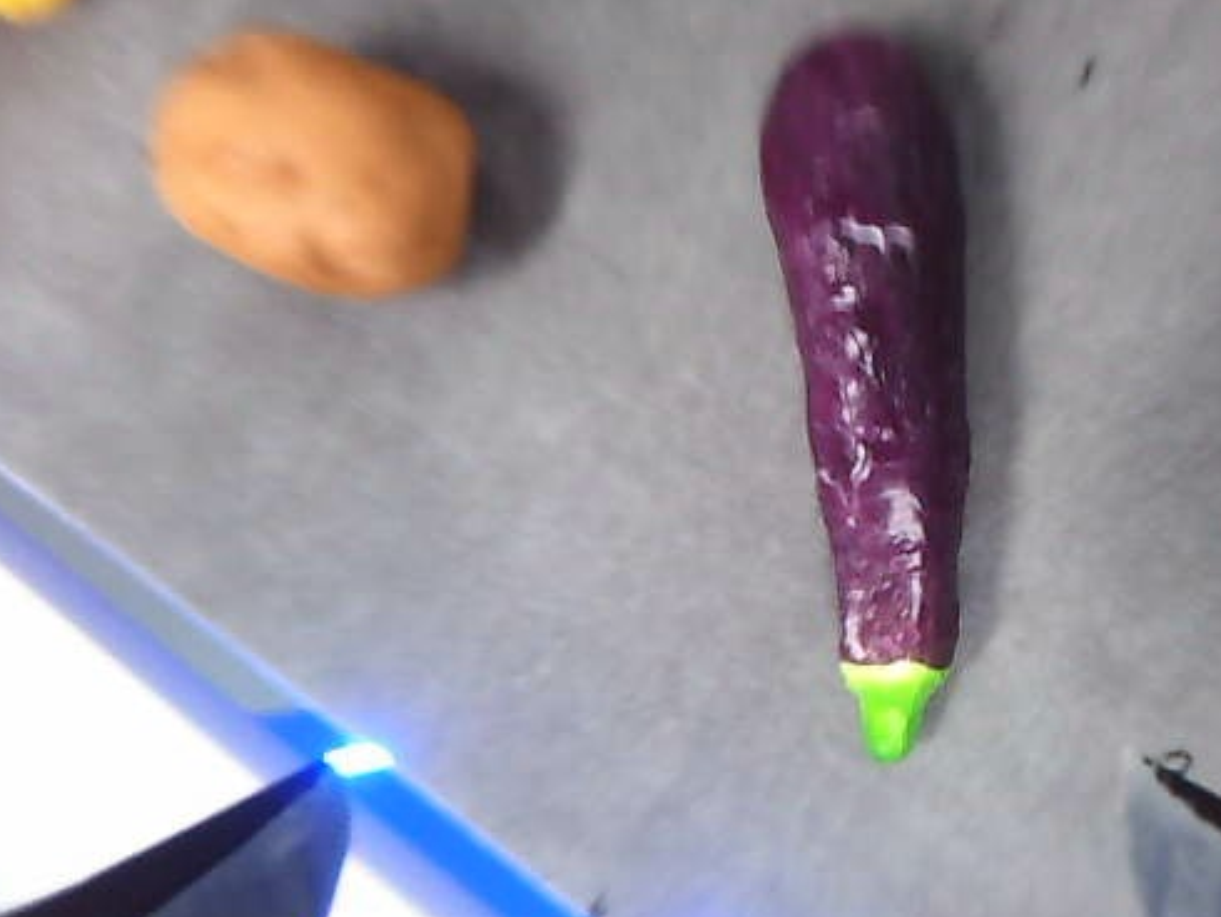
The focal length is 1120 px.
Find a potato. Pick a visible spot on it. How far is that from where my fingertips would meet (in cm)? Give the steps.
Where the fingertips would meet: pixel (749, 785), depth ≈ 13.4 cm
Potato: pixel (317, 163), depth ≈ 26.8 cm
Forward = object depth − fingertip depth = 26.8 − 13.4 = 13.4 cm
Right of the fingertips ≈ -10.2 cm
Down from the fingertips ≈ -12.2 cm
Distance = √(forward² + right² + down²) = √(13.4² + (-10.2)² + (-12.2)²) = 20.8 cm
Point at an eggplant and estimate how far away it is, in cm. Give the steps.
Position in the image: (860, 150)
Edges: (842, 33), (926, 705)
Span in the image = √((926 − 842)² + (705 − 33)²) = 677 px
Real span ≈ 15.4 cm
Depth = focal length × real span ÷ span in the image = 1120 × 15.4 ÷ 677 = 25.5 cm
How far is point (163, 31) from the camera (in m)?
0.345
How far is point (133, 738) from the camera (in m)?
0.367
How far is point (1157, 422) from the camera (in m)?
0.264
